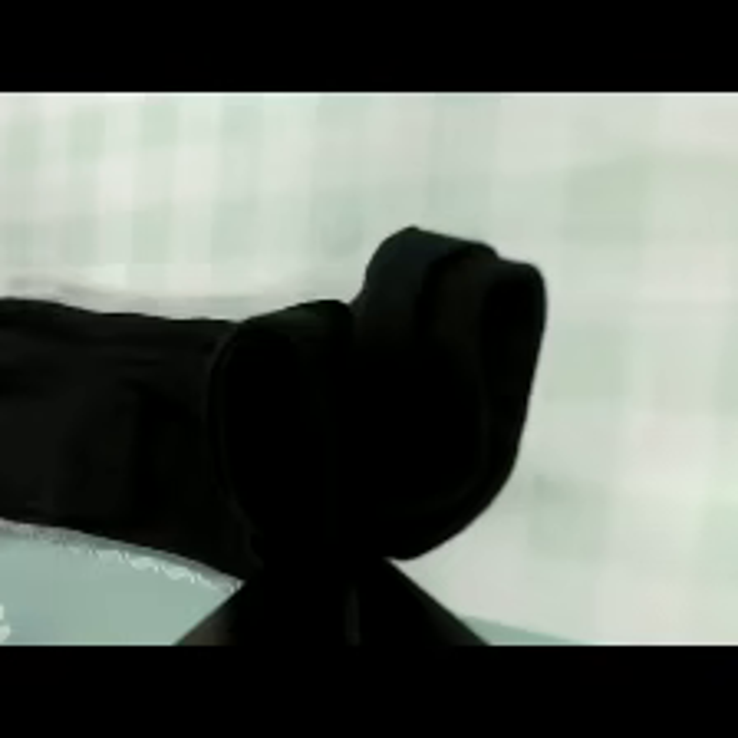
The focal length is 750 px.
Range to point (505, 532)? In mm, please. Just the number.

385

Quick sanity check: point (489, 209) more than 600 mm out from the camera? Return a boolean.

False

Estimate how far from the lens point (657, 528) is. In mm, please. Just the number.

346

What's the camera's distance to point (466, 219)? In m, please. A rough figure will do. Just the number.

0.40

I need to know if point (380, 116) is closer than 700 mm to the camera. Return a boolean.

True

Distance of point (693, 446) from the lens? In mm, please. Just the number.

338

